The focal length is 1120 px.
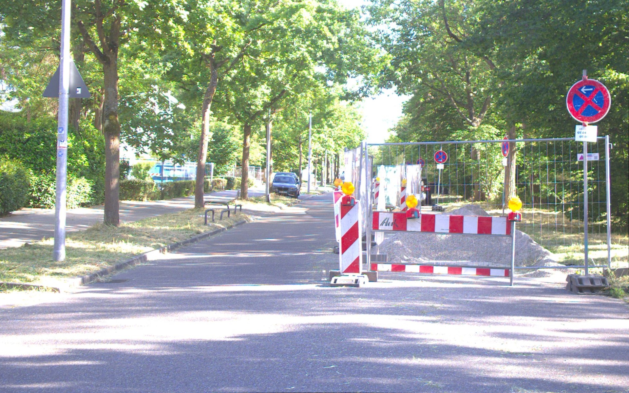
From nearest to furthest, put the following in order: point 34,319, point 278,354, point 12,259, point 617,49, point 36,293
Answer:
point 278,354 → point 34,319 → point 36,293 → point 12,259 → point 617,49

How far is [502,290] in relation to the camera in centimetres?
1556

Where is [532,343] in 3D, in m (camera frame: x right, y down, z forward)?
(2.05, 1.39, 10.48)

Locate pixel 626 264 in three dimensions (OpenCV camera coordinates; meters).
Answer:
(4.87, 1.11, 17.42)

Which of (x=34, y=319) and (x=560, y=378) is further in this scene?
(x=34, y=319)

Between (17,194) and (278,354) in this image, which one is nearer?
(278,354)

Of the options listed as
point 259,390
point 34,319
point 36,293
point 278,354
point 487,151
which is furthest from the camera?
point 487,151

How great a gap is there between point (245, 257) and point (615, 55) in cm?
933

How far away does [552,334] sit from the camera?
11144mm

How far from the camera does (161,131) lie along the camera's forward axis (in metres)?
56.6

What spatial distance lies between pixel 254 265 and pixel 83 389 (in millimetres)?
11726

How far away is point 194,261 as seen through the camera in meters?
20.6

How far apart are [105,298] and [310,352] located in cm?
575

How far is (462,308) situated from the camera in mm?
13151

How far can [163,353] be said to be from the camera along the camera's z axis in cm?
969

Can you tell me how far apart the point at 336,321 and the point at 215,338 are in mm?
1654

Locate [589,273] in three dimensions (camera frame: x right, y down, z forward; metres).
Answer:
(4.26, 1.24, 17.25)

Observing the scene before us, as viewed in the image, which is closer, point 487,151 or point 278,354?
point 278,354

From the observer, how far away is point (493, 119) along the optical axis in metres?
60.3

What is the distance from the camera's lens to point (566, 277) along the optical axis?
57.0ft

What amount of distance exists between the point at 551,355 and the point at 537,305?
3873 millimetres

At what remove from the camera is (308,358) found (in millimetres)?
9356

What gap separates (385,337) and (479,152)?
50.6 m
